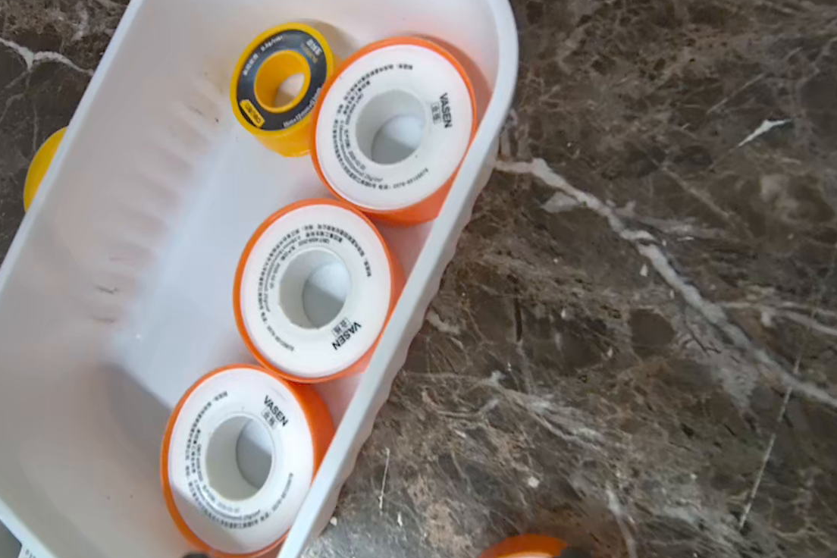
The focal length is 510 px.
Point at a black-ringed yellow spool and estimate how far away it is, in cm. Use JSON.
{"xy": [286, 66], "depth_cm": 23.8}
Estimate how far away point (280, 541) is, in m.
0.20
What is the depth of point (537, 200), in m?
0.22
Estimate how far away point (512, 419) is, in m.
0.21
